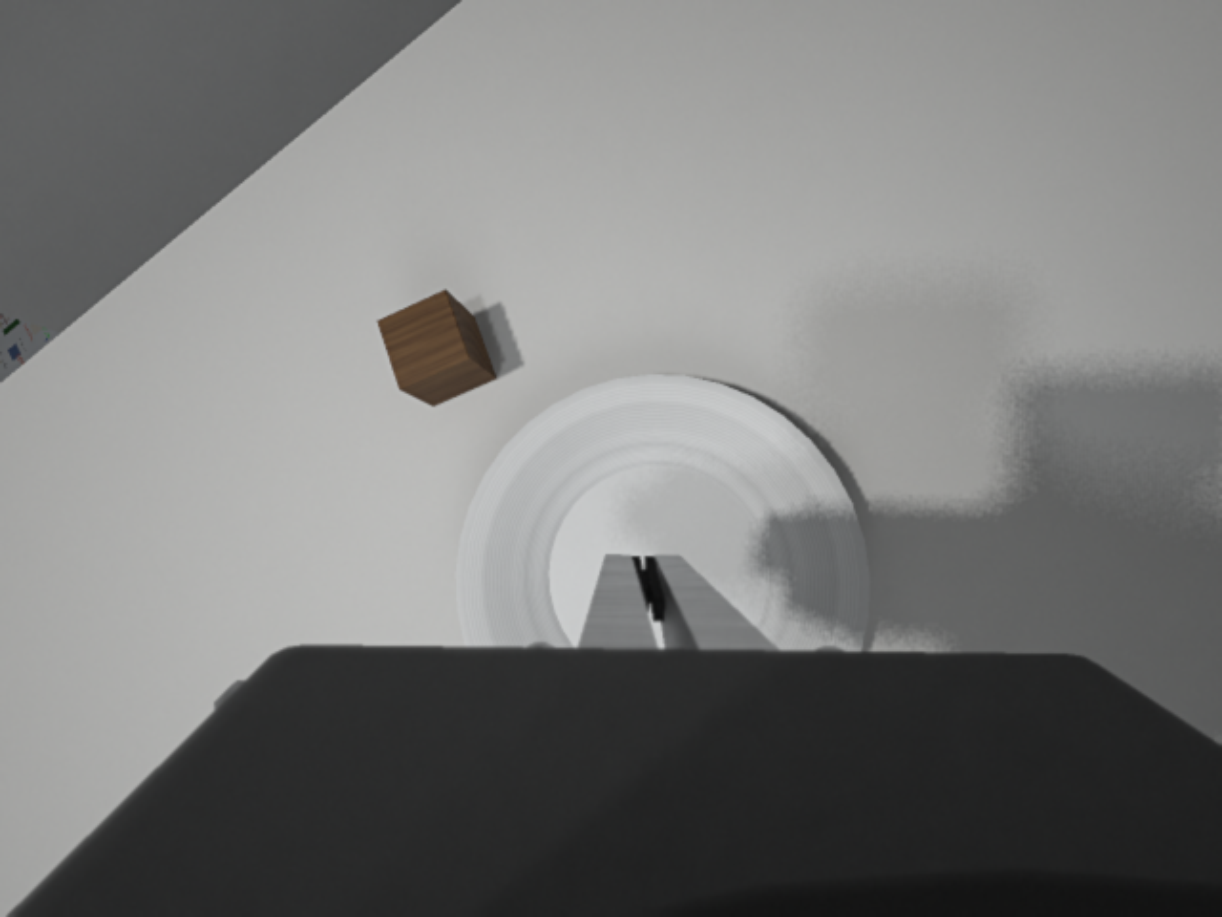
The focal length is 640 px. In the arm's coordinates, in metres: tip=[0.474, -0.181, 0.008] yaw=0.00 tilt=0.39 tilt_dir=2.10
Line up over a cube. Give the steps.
Cube: at (436, 348)
Spot straight below the gripper: (673, 558)
Gap right in the picture ≈ -0.085 m
Gap up in the picture ≈ 0.075 m
Picture right, in the arm's axes = (cos(yaw), sin(yaw)) = (cos(0.00), sin(0.00)) = (1.000, 0.000)
Picture up, in the arm's axes = (-sin(yaw), cos(yaw)) = (0.000, 1.000)
Move = gap right × picture right + gap up × picture up = -0.085 × (1.000, 0.000) + 0.075 × (0.000, 1.000) = (-0.085, 0.075) m
New position = tip + move = (0.474, -0.181) + (-0.085, 0.075) = (0.389, -0.106) m
Distance to move = √((-0.085)² + 0.075²) = 0.113 m
Lined up before the move (within 0.02 m)? 0.113 ≥ 0.02, so no
